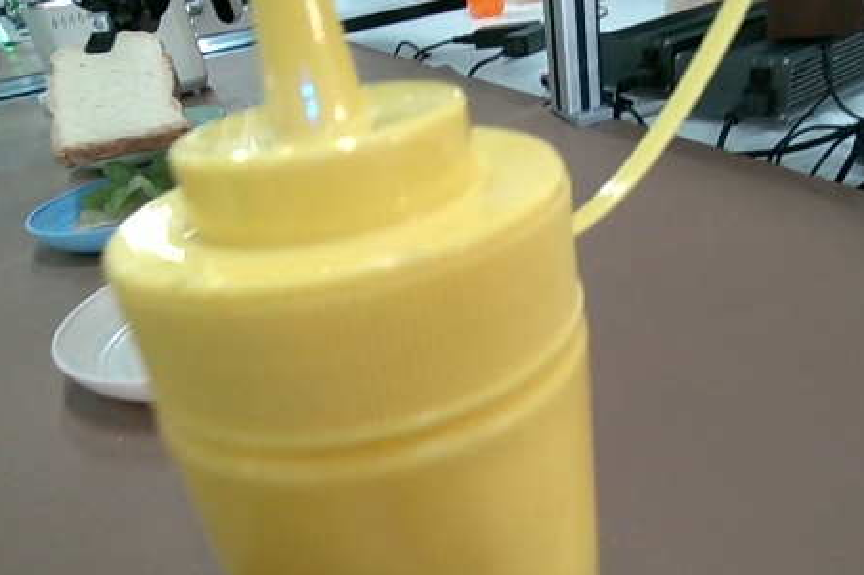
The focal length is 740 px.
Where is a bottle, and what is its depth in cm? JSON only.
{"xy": [364, 356], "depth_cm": 7.8}
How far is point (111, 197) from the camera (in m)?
0.653
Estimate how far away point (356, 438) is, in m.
0.083
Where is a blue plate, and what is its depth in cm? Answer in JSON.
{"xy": [54, 222], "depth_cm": 65.9}
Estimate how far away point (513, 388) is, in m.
0.087
